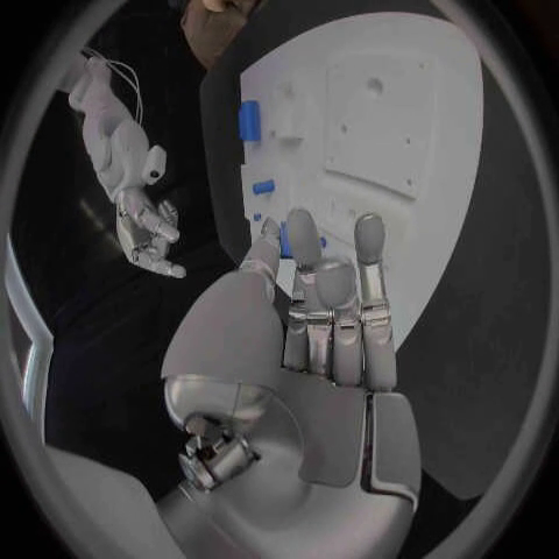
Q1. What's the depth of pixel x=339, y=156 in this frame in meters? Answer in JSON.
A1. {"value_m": 0.15}

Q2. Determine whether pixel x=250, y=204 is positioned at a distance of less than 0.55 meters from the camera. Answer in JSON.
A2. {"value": true}

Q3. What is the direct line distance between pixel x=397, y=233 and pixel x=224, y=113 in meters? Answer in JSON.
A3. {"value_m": 0.45}

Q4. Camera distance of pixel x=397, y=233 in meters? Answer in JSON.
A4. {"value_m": 0.13}

